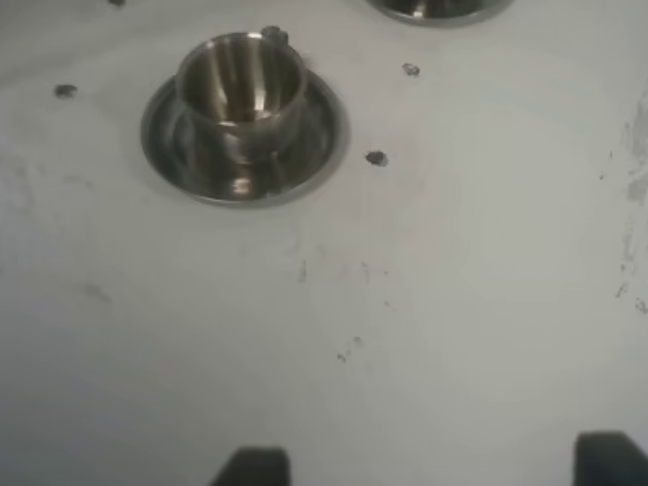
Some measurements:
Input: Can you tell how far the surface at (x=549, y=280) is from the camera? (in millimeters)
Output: approx. 433 millimeters
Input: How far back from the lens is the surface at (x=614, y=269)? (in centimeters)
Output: approx. 43.6 centimeters
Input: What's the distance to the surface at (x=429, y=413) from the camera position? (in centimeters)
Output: approx. 39.7 centimeters
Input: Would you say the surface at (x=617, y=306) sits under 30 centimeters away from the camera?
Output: no
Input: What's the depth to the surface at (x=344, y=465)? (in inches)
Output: approx. 15.2 inches
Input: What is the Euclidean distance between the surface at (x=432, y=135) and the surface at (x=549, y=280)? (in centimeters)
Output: approx. 9.8 centimeters
